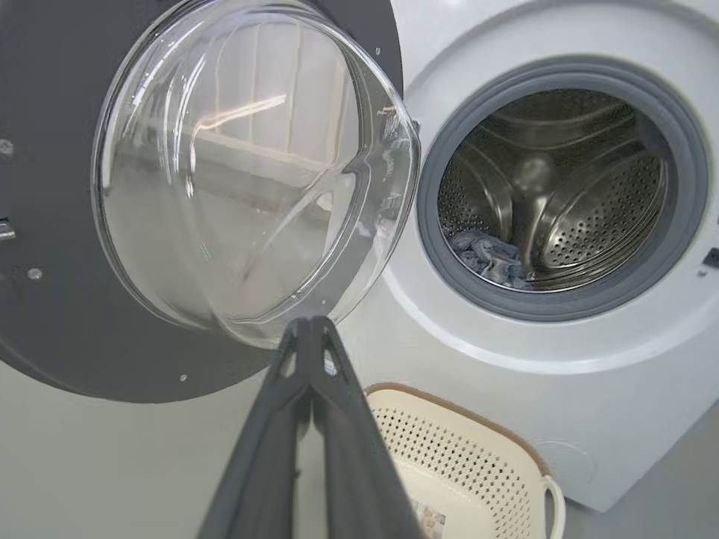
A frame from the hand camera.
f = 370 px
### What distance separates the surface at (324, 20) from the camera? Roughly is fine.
About 26 cm

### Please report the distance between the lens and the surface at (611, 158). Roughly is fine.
About 66 cm

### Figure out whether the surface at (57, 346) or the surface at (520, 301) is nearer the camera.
The surface at (57, 346)

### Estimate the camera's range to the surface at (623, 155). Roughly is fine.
About 65 cm

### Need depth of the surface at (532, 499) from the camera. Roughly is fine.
About 51 cm

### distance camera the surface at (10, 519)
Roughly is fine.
About 42 cm

